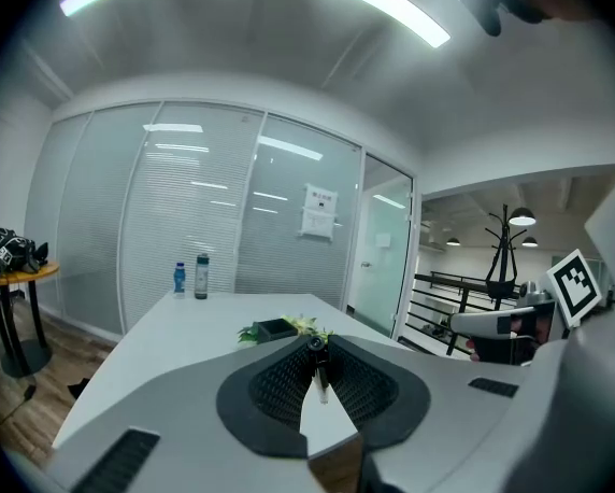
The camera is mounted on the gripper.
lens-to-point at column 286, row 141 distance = 1.42 m
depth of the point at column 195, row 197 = 1.17 m
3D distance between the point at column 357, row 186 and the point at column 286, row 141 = 0.86 m
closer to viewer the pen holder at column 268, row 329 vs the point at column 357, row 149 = the pen holder at column 268, row 329
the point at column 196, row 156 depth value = 1.17 m
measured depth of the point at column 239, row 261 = 1.30 m
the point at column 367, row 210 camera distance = 2.57 m
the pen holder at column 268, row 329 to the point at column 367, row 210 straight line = 2.56 m
